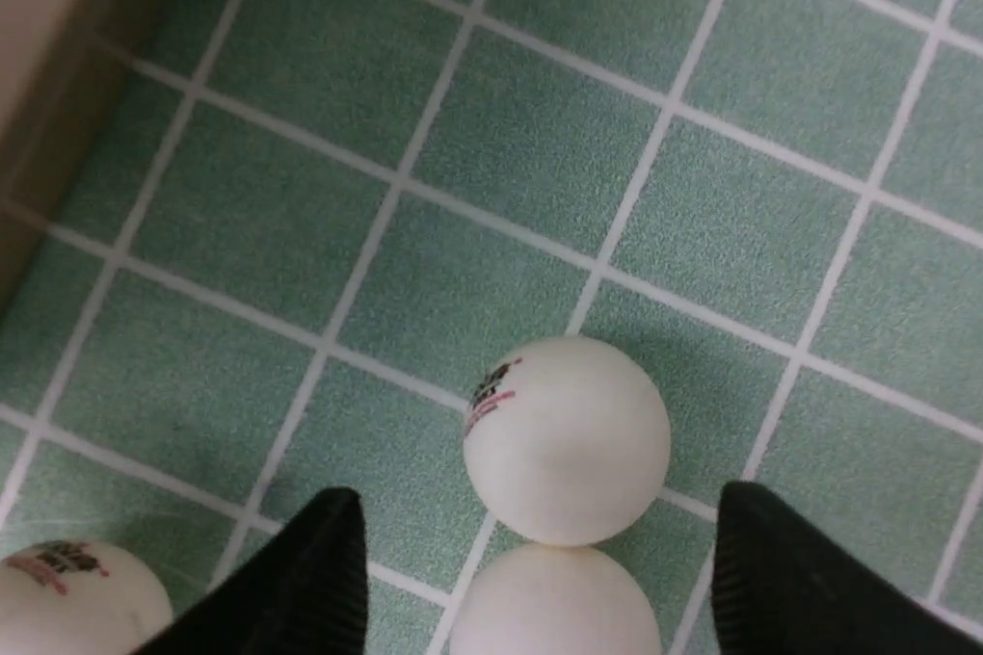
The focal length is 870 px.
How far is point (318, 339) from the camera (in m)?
0.186
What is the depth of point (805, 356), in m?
0.191
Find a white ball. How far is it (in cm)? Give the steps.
Position in the image: (565, 422)
Edges: (505, 523), (630, 359)
Span in pixels = √((630 - 505)² + (523 - 359)²) = 206 px
Actual span ≈ 3.8 cm
Depth = focal length × actual span / span in pixels = 870 × 3.8 / 206 = 16.0 cm
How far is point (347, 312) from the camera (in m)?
0.187
